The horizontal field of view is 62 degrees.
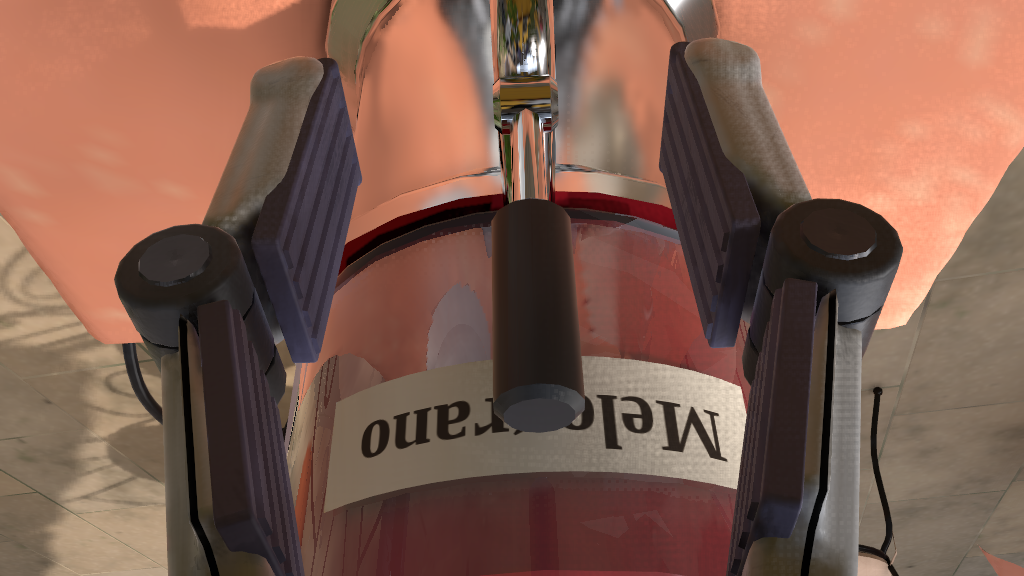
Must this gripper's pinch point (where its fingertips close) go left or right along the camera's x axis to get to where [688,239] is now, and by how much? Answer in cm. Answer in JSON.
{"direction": "right", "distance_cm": 2.8}

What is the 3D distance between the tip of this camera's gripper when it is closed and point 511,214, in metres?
0.049

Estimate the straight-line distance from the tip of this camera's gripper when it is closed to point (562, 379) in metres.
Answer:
0.046

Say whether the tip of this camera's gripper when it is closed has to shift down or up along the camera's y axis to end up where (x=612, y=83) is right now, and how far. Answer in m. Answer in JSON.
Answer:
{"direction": "up", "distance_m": 0.061}

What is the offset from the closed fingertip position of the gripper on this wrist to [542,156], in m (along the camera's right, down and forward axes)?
(0.008, -0.011, 0.068)

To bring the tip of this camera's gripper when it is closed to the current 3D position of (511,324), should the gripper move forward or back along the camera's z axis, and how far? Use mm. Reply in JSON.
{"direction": "forward", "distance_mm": 32}

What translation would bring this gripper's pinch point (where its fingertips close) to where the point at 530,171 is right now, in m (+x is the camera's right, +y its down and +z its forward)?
(0.005, -0.006, 0.062)

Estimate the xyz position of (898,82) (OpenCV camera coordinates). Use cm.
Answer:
(22.0, -11.7, 48.4)

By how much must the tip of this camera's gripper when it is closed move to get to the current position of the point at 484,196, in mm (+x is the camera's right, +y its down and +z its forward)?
(-8, -9, 140)

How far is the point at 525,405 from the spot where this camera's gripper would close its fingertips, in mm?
49

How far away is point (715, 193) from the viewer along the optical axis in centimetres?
11.1

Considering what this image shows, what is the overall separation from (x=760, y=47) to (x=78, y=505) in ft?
9.695

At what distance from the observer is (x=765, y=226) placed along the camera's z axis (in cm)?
11.1

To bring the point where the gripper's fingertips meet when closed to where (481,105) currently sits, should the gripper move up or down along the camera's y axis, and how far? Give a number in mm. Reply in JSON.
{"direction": "up", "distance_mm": 49}

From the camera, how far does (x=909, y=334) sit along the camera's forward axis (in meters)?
2.083

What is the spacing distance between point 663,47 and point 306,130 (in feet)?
0.952

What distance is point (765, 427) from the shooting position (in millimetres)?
85

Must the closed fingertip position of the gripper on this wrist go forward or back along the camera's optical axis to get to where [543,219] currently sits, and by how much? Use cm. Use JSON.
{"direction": "forward", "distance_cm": 4.7}

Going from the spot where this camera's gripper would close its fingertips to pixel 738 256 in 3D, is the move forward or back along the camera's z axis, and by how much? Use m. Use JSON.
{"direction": "back", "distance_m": 0.027}
